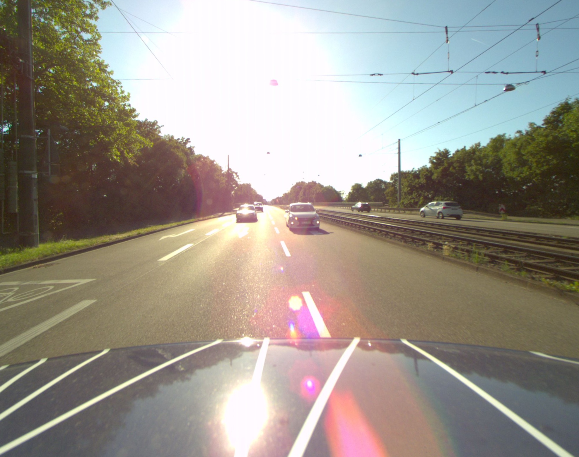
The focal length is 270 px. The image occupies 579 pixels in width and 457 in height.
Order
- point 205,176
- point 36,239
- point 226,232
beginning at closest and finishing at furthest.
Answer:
point 36,239, point 226,232, point 205,176

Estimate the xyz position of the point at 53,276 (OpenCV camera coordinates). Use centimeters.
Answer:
(-595, 120, 631)

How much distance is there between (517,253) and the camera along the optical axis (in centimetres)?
790

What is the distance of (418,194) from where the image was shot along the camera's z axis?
137 ft

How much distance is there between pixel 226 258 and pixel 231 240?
4.03m

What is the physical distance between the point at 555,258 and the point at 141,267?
10.9 metres

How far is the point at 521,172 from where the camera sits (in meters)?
25.9

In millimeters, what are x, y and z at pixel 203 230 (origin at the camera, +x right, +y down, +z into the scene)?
(-5454, 120, 16239)

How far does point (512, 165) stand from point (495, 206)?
15.2 feet

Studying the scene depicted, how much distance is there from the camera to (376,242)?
10431mm

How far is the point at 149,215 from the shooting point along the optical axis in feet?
76.5

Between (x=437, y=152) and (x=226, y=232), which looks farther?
(x=437, y=152)

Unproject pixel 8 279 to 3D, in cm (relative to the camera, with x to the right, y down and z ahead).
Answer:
(-693, 125, 609)

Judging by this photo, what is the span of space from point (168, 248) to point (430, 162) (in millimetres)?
40086

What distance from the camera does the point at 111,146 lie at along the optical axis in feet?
53.7

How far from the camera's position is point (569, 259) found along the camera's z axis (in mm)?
7278

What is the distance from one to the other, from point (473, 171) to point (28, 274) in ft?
124

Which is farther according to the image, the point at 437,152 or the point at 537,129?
the point at 437,152

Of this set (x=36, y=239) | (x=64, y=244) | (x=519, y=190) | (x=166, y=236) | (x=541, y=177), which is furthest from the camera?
(x=519, y=190)

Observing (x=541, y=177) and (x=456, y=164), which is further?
(x=456, y=164)

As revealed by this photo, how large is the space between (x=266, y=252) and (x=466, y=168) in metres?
35.3

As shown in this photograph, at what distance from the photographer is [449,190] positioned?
35.5 meters

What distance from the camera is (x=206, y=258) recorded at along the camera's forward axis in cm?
811
